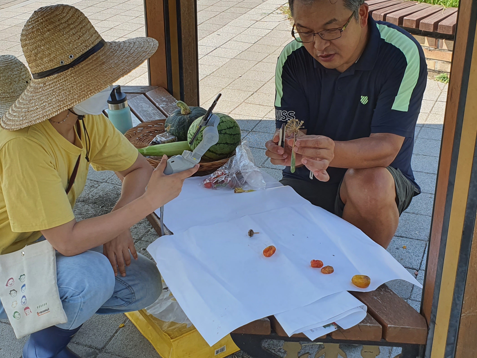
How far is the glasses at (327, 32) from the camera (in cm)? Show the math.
Opposite edges: (291, 29), (352, 17)
Actual size ≈ 16.1 cm
Size in the image = sqrt((352 - 291)^2 + (29 - 17)^2) = 62 px
Focal length ≈ 680 px
Depth = focal length * actual size / size in the image = 680 * 16.1 / 62 = 176.6 cm
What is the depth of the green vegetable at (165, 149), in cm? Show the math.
Opposite edges: (140, 153), (189, 146)
Actual size ≈ 15.7 cm
Size in the image = sqrt((189 - 140)^2 + (153 - 146)^2) = 49 px
Depth = focal length * actual size / size in the image = 680 * 15.7 / 49 = 217.9 cm
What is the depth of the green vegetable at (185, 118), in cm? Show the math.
Opposite edges: (197, 106), (176, 141)
Actual size ≈ 13.8 cm
Size in the image = sqrt((197 - 176)^2 + (141 - 106)^2) = 41 px
Depth = focal length * actual size / size in the image = 680 * 13.8 / 41 = 228.9 cm
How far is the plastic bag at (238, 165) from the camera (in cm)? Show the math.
Opposite edges: (203, 181), (265, 181)
Actual size ≈ 18.5 cm
Size in the image = 265 - 203 = 62 px
Depth = focal length * actual size / size in the image = 680 * 18.5 / 62 = 202.9 cm
